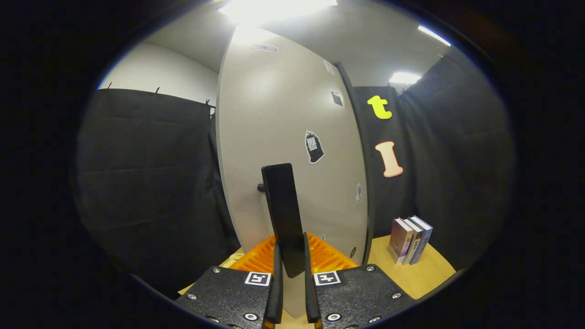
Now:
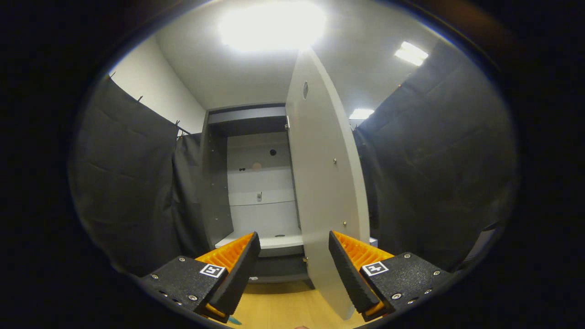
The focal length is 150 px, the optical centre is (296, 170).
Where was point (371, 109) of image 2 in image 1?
[418, 75]
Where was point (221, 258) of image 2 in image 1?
on the gripper
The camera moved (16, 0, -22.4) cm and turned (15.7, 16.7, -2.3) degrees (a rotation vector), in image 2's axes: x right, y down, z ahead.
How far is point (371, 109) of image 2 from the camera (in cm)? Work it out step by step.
Same point in image 1: (418, 75)
Lens distortion: too large to triangulate
Estimated depth ≈ 268.3 cm
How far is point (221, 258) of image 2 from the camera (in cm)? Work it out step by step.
Same point in image 1: it moves with the camera, so can't triangulate
Estimated depth ≈ 8.4 cm
